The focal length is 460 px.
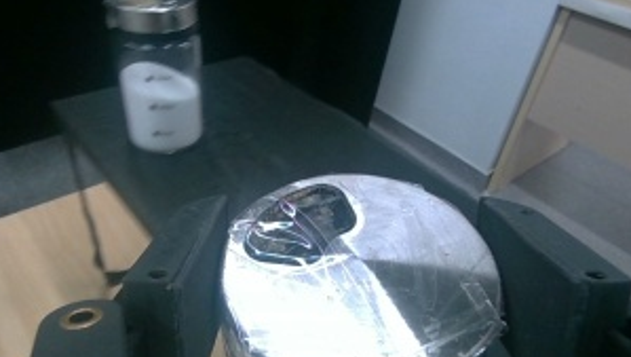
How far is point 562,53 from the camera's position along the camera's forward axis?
1.44 m

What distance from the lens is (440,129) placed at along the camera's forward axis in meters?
1.86

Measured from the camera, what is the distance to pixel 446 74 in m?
1.75

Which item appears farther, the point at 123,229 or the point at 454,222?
the point at 123,229

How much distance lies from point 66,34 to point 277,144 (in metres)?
0.73

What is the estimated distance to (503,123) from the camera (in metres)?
1.64

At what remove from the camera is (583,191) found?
187.6cm

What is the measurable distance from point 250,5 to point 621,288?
4.062 feet

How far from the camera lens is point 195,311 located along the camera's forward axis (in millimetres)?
78

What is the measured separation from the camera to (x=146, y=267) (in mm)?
75

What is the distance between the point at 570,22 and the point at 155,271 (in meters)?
1.61

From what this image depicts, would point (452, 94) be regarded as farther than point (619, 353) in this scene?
Yes

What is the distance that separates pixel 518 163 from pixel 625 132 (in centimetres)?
47.2

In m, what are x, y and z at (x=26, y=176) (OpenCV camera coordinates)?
(-1.006, -0.007, 1.583)

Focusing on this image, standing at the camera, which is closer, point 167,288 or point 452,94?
point 167,288

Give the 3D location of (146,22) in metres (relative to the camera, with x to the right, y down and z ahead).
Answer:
(-0.120, -0.111, 0.329)

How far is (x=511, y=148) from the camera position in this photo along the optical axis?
1.67 meters

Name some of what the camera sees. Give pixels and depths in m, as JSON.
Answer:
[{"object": "shiny metal lid", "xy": [355, 286], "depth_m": 0.085}]
